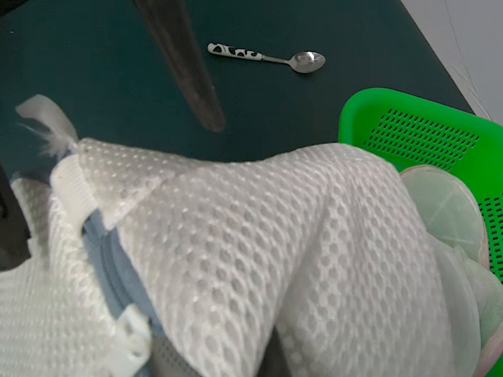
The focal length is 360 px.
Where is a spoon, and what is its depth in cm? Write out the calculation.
Position in the image: (308, 60)
Edge pixels: (212, 54), (324, 63)
Span in the image = sqrt((324 - 212)^2 + (63 - 54)^2) = 112 px
Actual span ≈ 18.0 cm
Depth = focal length * actual span / span in the image = 360 * 18.0 / 112 = 57.9 cm
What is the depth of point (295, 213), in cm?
10.0
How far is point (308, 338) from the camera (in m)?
0.09
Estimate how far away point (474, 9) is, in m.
0.60
